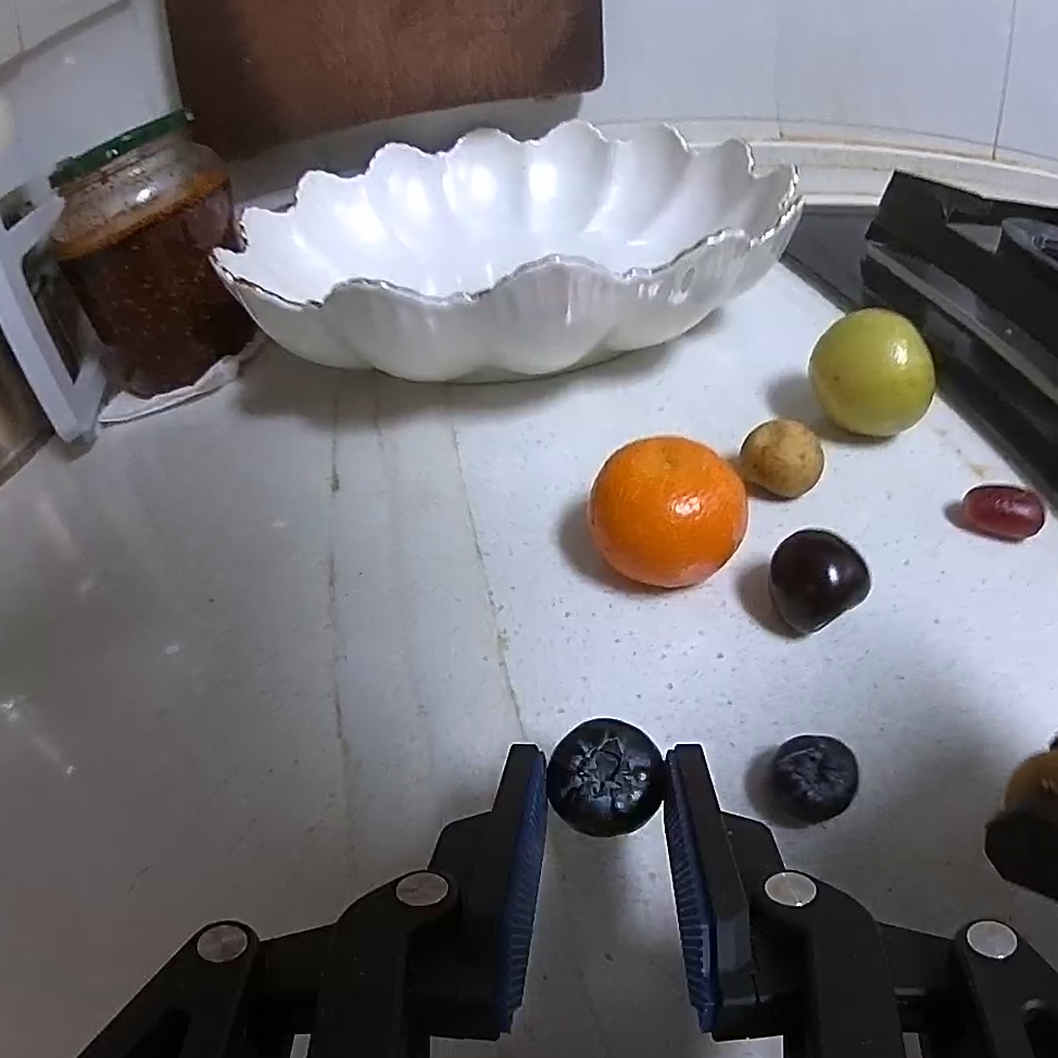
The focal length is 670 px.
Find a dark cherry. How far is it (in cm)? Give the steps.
Location: (819, 578)
Edge pixels: (788, 537), (839, 615)
Apparent size = √((839 − 788)² + (615 − 537)²) = 93 px
True size ≈ 2.6 cm
Depth = focal length × true size ÷ apparent size = 670 × 2.6 ÷ 93 = 18.7 cm
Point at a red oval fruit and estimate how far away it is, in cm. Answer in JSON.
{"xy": [1000, 509], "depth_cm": 20.0}
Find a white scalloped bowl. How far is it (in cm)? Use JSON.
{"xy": [481, 260], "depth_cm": 35.1}
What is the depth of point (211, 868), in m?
0.144
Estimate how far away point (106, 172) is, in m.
0.200
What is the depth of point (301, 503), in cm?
23.2
